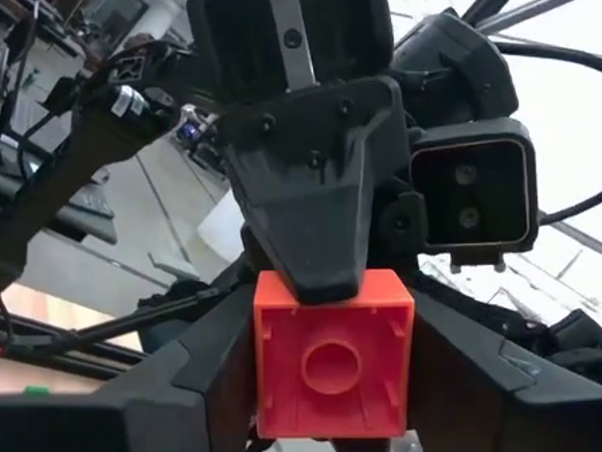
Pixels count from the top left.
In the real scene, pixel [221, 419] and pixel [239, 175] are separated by 7 cm, point to point.
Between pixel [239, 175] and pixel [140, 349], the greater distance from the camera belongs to pixel [140, 349].
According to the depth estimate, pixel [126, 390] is 6 cm from the camera.
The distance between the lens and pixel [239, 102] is 15 cm.
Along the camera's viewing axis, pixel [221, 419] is 7 cm out.
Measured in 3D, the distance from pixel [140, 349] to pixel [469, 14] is 83 cm.
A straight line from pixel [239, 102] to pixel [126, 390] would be 11 cm long.
